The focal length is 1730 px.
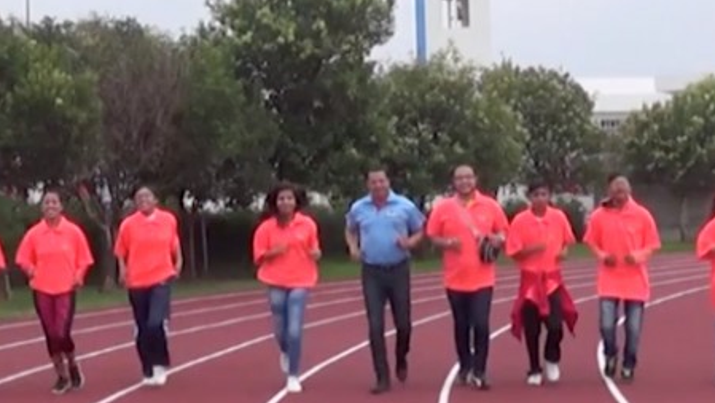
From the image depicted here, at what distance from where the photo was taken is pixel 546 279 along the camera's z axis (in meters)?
15.0

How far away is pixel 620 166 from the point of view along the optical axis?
181ft

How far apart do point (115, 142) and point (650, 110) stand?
87.0 ft

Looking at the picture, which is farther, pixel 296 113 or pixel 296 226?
pixel 296 113

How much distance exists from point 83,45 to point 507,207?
66.8 ft

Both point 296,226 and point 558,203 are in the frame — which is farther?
point 558,203

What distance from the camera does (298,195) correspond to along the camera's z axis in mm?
15292

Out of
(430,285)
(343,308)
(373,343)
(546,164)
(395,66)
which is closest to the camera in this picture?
(373,343)

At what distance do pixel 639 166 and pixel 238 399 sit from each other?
1619 inches

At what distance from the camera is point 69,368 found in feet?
50.3

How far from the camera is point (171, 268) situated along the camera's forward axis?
15.4m

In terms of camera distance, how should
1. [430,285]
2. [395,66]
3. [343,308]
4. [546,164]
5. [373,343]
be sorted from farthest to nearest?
[546,164]
[395,66]
[430,285]
[343,308]
[373,343]

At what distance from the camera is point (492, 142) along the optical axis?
44.3 meters

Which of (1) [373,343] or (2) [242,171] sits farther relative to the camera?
(2) [242,171]

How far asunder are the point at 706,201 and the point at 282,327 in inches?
1648

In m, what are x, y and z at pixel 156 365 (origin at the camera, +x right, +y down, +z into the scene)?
(-1.80, 1.47, 15.61)

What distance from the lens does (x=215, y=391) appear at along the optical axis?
49.4 feet

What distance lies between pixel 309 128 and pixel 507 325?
16.3 metres

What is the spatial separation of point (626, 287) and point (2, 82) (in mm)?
14473

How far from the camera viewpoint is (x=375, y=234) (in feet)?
48.4

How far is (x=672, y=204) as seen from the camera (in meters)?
56.2

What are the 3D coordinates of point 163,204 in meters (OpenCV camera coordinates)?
(-3.94, 0.06, 35.10)

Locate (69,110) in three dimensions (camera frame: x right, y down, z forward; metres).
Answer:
(-4.48, -1.41, 26.94)
